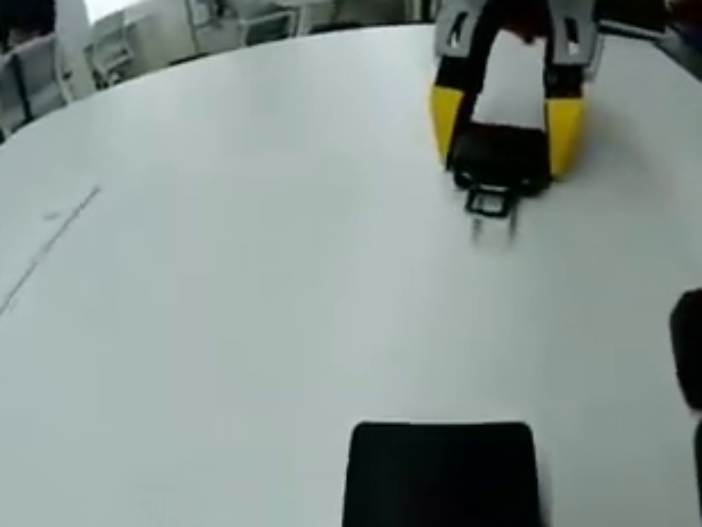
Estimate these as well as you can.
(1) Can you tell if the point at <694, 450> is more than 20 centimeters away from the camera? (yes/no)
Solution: No
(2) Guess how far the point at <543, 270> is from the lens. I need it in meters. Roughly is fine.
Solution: Approx. 0.21 meters
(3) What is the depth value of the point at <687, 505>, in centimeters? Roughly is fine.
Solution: Approx. 11 centimeters
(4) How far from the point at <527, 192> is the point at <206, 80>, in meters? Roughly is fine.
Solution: Approx. 0.49 meters
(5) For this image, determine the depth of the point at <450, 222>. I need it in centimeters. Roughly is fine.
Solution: Approx. 24 centimeters
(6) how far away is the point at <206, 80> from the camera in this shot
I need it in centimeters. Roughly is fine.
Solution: Approx. 59 centimeters
